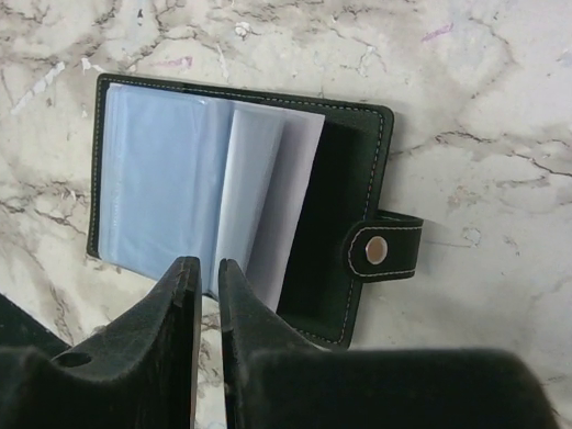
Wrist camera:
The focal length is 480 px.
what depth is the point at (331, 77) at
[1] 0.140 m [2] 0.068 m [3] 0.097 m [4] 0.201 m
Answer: [4]
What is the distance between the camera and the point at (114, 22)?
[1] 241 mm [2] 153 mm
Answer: [1]
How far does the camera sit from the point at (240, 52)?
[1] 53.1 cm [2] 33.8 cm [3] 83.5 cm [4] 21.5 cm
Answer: [4]
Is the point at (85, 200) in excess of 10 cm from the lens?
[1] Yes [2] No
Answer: [1]
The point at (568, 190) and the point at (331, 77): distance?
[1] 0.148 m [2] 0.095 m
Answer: [2]
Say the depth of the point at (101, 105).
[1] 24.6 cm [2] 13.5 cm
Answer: [1]
